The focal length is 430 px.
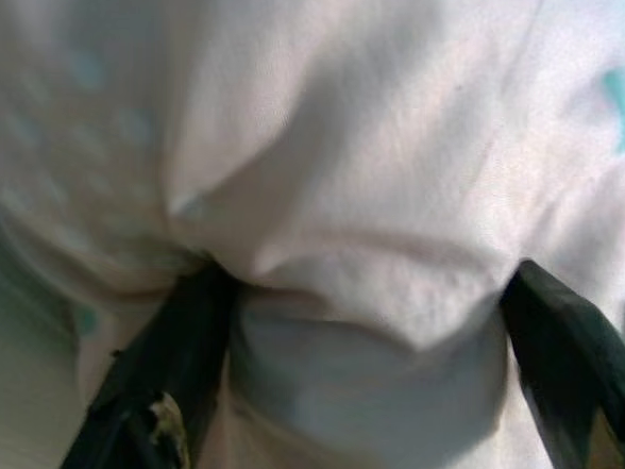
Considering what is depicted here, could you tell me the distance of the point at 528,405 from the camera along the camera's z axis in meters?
0.086

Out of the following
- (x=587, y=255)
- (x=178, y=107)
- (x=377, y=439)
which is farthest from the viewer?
(x=587, y=255)

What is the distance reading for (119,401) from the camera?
0.064 m

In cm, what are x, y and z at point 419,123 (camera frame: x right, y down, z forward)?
(1.6, -1.6, 6.3)

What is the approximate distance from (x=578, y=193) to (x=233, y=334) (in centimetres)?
8.3

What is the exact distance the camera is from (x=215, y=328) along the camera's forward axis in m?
0.082

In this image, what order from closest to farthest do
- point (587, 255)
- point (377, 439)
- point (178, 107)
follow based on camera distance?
point (178, 107) → point (377, 439) → point (587, 255)

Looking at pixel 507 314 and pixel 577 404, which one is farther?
pixel 507 314

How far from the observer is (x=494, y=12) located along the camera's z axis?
64 millimetres

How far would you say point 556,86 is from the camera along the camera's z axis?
0.260 ft

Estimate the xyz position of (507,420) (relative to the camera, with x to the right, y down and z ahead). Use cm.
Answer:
(4.2, 4.0, 9.1)

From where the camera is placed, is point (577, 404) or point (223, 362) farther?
point (223, 362)

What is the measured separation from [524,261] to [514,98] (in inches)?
1.37

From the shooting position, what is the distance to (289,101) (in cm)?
6.1

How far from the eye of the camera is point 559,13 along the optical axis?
75 mm

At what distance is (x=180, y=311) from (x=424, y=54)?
0.059 meters

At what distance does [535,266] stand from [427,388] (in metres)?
0.033

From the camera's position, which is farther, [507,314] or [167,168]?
[507,314]

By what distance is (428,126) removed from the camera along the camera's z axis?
63mm

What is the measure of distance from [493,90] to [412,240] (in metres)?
0.027

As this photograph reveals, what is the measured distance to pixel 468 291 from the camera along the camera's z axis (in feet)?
0.259

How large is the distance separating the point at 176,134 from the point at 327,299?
0.036 meters

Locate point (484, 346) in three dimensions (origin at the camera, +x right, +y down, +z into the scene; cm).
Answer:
(3.5, 2.2, 8.6)
